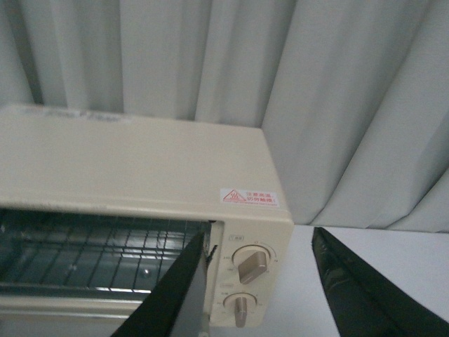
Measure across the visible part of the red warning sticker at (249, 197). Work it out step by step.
Physical size ≈ 5.7 cm
Opposite edges: (220, 195), (278, 200)
Size in pixels = √((278 − 220)² + (200 − 195)²) = 58 px
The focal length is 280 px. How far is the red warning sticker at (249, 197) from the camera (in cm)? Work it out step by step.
Distance = focal length × physical size / size in pixels = 280 × 5.7 / 58 = 27.5 cm
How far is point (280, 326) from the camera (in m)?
0.377
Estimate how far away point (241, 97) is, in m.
0.397
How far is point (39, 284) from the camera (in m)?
0.338
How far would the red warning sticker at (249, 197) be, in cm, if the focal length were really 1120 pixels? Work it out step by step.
Distance = focal length × physical size / size in pixels = 1120 × 5.7 / 58 = 110.1 cm
